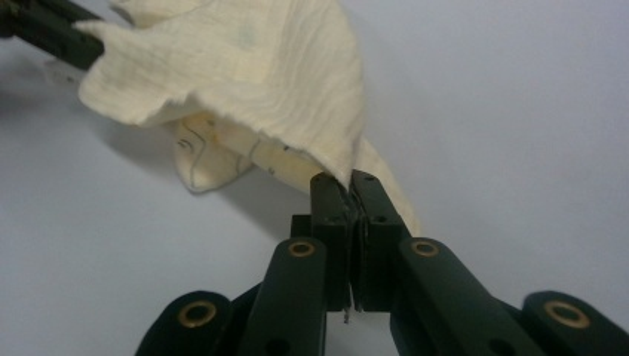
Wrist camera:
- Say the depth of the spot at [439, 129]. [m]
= 0.17
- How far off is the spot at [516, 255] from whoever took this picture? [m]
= 0.14
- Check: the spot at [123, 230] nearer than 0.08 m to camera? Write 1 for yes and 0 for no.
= 0
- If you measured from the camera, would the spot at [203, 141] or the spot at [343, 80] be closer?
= spot at [343, 80]
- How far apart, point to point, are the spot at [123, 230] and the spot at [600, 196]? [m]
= 0.23
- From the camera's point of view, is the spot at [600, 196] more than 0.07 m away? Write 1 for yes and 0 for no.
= 1
